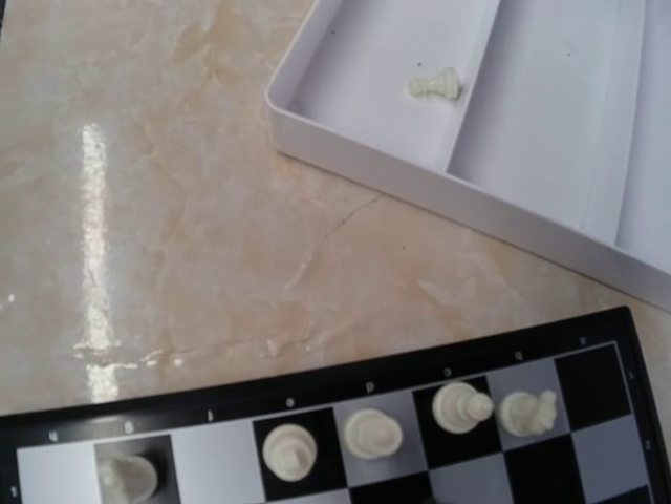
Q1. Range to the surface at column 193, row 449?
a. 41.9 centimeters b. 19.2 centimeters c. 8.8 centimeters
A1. b.

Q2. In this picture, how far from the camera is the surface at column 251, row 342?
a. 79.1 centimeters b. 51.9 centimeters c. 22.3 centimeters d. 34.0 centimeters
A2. c.

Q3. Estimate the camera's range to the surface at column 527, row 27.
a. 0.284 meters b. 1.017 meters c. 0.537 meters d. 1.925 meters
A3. a.

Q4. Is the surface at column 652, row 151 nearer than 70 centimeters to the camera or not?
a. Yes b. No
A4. a.

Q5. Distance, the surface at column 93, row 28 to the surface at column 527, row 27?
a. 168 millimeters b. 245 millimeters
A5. b.

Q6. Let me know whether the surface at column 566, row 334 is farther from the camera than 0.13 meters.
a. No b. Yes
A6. b.

